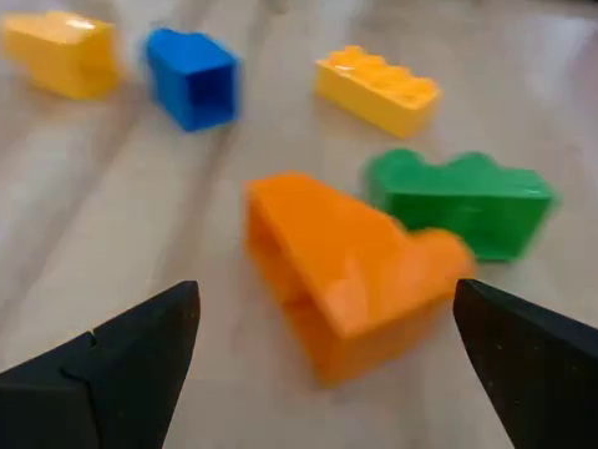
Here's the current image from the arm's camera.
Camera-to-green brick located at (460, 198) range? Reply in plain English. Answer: The distance from the camera to the green brick located at (460, 198) is 5.6 inches.
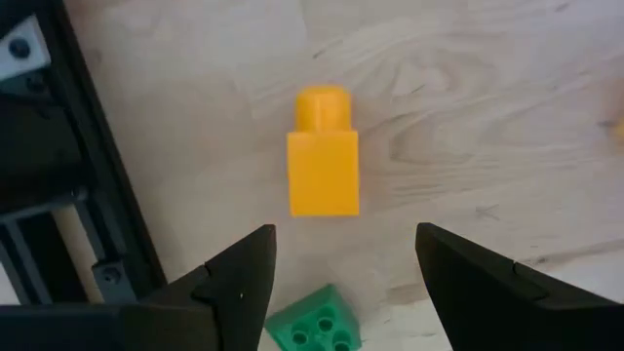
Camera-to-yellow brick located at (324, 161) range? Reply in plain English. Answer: The distance from the camera to the yellow brick located at (324, 161) is 5.7 inches.
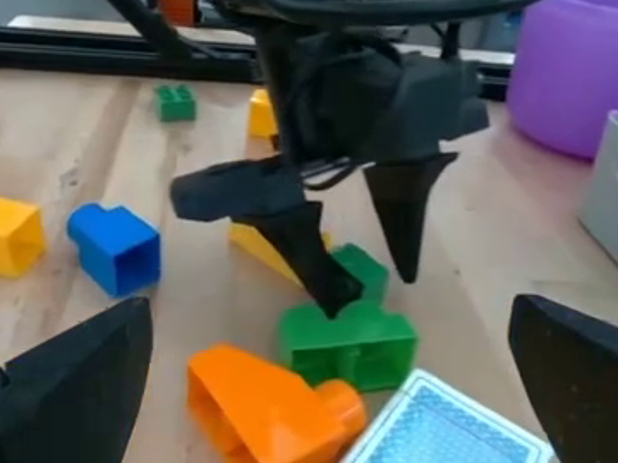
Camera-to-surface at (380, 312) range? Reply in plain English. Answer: The distance from the camera to the surface at (380, 312) is 11.0 inches.
